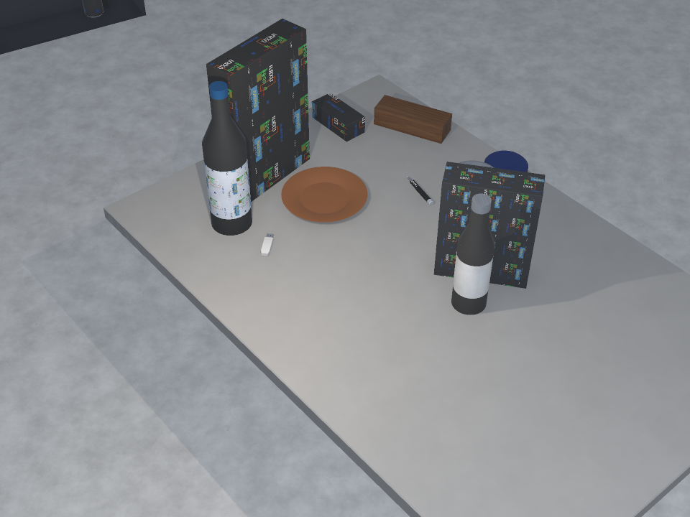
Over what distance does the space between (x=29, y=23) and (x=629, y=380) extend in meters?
2.661

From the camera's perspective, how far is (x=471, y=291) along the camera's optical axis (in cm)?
167.5

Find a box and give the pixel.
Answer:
(269, 100)

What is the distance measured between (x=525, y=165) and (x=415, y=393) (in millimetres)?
582

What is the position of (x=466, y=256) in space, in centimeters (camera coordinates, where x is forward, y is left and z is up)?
(162.9, -19.5, 0.3)

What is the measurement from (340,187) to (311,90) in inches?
53.82

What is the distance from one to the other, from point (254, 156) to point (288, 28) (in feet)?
0.784

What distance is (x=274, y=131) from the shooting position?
6.164 ft

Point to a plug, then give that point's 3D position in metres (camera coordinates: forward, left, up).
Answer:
[267,245], at (1.825, 0.141, 0.024)

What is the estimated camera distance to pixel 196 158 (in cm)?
299.6

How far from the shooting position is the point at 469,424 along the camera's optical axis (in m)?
1.551

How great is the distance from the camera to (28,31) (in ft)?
11.430

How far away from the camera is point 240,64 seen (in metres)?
1.729

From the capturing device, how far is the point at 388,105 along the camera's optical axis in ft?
6.829

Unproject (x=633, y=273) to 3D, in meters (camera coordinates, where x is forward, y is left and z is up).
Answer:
(1.788, -0.509, -0.027)

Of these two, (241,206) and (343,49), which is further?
(343,49)

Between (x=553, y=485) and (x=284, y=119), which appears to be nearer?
(x=553, y=485)

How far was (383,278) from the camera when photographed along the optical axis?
177.7cm
